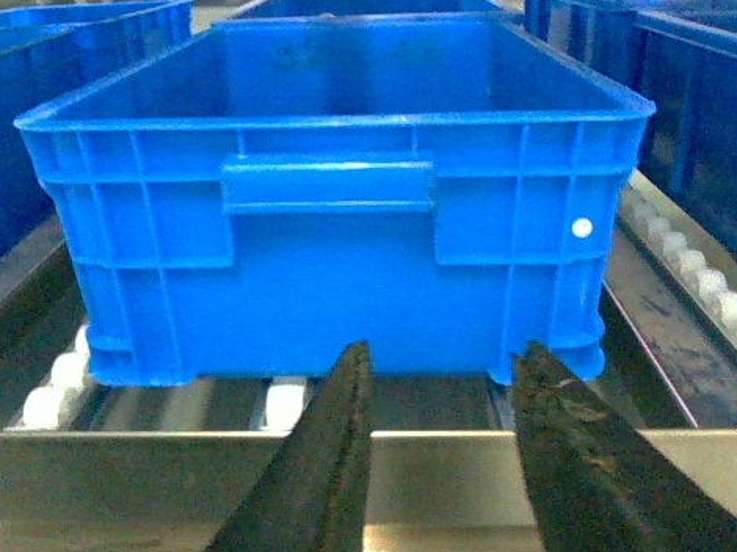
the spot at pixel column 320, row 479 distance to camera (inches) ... 2.8
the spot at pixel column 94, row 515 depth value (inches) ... 13.5
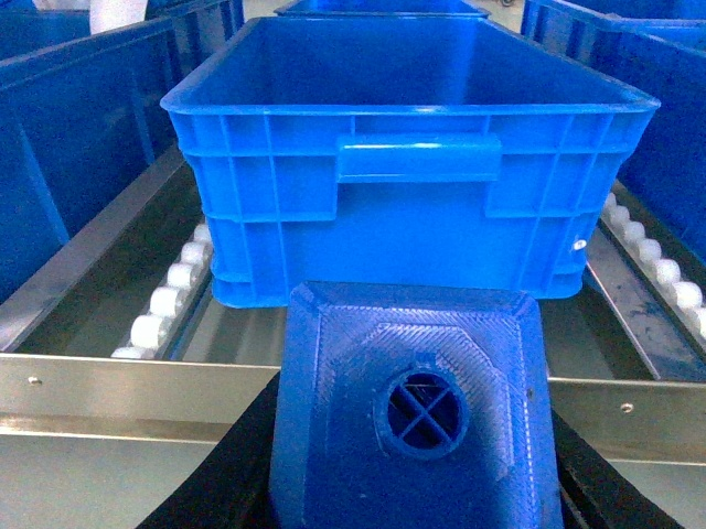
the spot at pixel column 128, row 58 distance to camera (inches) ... 19.8
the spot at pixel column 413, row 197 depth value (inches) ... 11.9
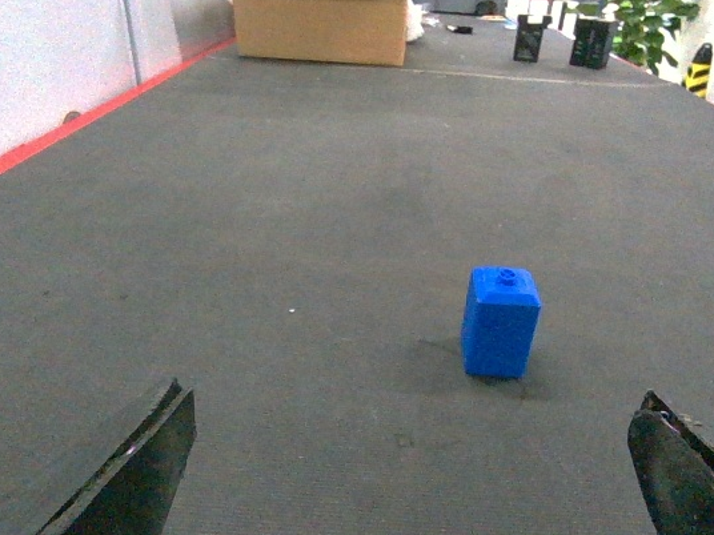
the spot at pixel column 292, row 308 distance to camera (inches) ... 18.5
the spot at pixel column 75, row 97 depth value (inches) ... 37.1
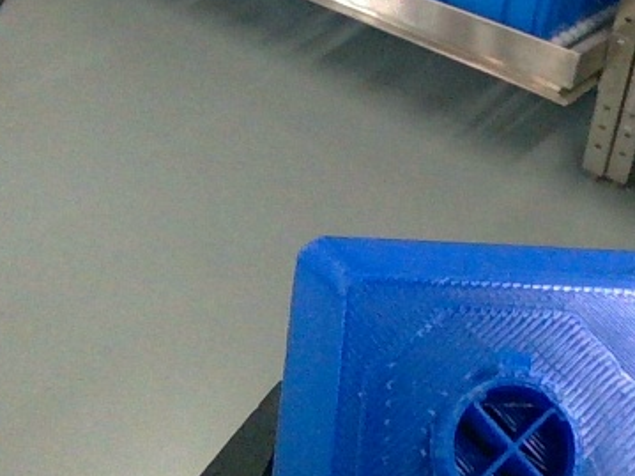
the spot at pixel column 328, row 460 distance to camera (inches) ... 2.6
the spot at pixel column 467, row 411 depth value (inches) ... 2.6
